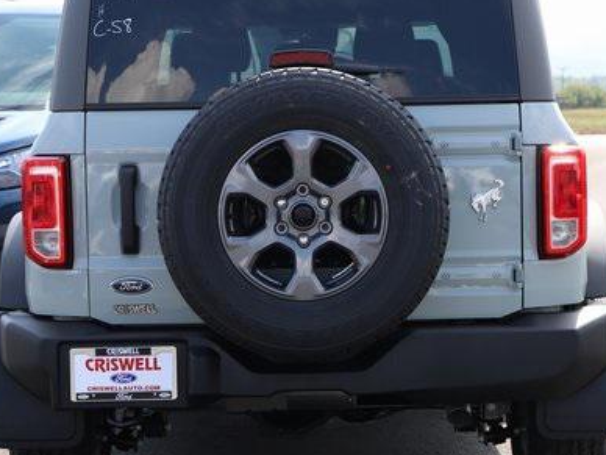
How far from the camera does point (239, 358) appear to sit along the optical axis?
448cm

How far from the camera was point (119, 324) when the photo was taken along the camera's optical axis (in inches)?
182

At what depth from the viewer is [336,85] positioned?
425cm

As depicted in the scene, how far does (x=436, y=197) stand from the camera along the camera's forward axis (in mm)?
4252

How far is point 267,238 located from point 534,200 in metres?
0.87

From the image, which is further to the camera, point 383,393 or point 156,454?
point 156,454

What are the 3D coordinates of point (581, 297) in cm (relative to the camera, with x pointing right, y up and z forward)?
(86, -22, 469)

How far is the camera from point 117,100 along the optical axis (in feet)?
15.3

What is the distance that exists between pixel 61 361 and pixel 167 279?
15.8 inches

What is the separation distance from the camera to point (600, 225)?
5.11m

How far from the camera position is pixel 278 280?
4.32 metres

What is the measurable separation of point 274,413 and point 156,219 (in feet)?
3.13

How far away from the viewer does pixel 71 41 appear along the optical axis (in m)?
4.71

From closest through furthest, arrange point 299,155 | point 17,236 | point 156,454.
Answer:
point 299,155 < point 17,236 < point 156,454

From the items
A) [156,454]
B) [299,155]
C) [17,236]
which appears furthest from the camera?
[156,454]

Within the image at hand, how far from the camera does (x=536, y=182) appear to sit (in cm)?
459

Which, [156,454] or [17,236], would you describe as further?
[156,454]

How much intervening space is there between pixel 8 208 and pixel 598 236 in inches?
173

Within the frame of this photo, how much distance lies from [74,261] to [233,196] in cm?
66

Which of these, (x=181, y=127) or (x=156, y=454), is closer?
(x=181, y=127)

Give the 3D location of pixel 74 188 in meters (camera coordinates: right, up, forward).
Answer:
(-0.70, 0.12, 4.62)

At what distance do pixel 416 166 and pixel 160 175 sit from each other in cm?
81

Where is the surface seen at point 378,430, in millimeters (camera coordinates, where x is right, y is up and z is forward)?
(329, -882, 6582)
